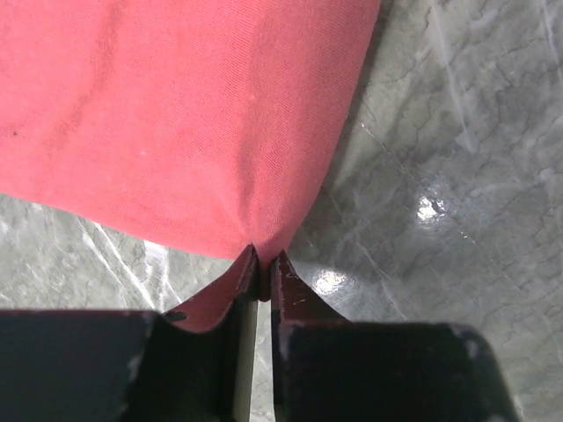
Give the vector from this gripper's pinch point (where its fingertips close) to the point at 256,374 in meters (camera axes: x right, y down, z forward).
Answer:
(-0.007, 0.070, 0.036)

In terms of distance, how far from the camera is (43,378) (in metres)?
0.030

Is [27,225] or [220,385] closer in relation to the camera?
[220,385]

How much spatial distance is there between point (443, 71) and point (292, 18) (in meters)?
0.054

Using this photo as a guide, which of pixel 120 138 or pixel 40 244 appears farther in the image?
pixel 40 244

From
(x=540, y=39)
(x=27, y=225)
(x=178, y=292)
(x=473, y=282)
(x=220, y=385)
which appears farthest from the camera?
(x=27, y=225)

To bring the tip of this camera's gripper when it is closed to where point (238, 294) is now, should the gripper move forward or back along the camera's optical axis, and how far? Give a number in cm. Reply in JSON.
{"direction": "back", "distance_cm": 5.6}

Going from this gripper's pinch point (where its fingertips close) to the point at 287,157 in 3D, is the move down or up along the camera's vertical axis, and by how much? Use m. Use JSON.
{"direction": "up", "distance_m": 0.038}

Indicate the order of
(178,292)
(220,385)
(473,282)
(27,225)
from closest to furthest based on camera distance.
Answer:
(220,385) < (473,282) < (178,292) < (27,225)

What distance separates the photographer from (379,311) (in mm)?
150

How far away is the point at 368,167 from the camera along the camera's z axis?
13.3 centimetres

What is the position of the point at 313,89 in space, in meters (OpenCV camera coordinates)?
(0.011, -0.042, 0.117)

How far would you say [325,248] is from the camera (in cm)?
14.9

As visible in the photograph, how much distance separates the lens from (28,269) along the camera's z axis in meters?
0.217

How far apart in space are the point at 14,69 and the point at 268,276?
147mm

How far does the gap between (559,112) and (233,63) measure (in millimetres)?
109

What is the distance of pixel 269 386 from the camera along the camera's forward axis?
185 millimetres

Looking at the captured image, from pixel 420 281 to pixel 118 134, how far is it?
14.4 cm

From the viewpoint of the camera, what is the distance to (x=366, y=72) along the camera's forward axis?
0.402 ft

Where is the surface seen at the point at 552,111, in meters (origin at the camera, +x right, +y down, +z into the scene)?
(0.087, -0.033, 0.109)

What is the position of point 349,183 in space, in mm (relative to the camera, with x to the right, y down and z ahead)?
(28, -12, 137)

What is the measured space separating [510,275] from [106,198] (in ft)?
0.584

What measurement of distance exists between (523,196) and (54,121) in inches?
7.71

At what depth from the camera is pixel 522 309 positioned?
0.431ft

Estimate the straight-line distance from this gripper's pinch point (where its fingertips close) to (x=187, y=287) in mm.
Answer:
57

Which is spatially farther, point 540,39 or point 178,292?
point 178,292

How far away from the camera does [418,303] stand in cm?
14.4
